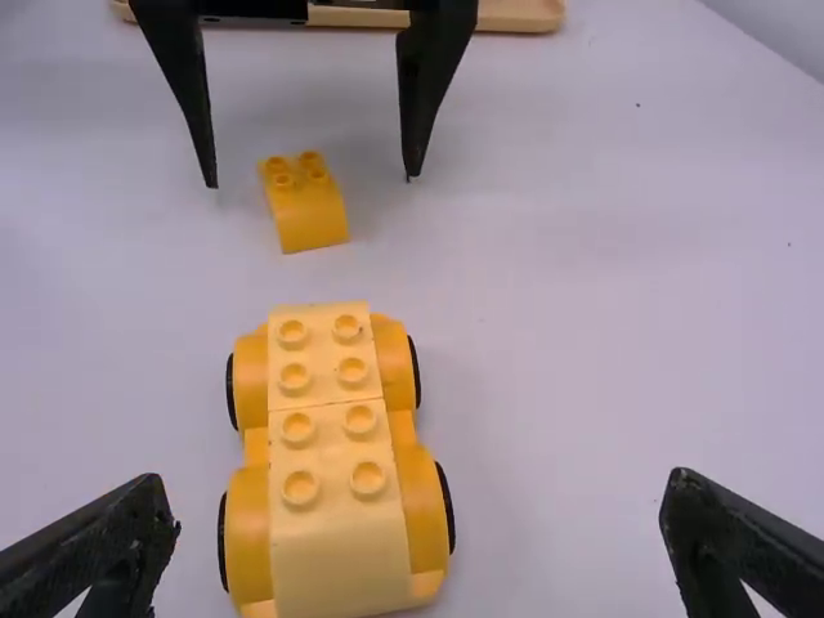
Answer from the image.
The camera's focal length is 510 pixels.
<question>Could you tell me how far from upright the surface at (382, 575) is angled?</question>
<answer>about 39 degrees</answer>
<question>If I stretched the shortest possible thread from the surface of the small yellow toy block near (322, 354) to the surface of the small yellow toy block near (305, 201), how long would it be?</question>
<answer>about 2.9 in</answer>
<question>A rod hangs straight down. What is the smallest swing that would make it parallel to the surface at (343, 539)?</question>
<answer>about 63 degrees</answer>
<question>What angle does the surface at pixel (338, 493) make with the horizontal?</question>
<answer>about 3 degrees</answer>
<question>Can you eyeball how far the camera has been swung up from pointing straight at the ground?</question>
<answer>about 42 degrees</answer>
